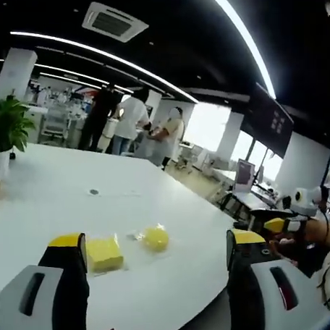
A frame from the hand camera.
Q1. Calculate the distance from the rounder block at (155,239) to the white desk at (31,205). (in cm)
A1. Straight line: 43.3 cm.

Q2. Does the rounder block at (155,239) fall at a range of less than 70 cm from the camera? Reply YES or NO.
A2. YES

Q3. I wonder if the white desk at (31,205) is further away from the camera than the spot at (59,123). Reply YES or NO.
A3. NO

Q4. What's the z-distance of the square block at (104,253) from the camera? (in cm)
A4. Around 30.6 cm.

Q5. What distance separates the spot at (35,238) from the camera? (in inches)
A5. About 10.4 in from the camera.

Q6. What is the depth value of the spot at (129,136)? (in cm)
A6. 247.4 cm from the camera.

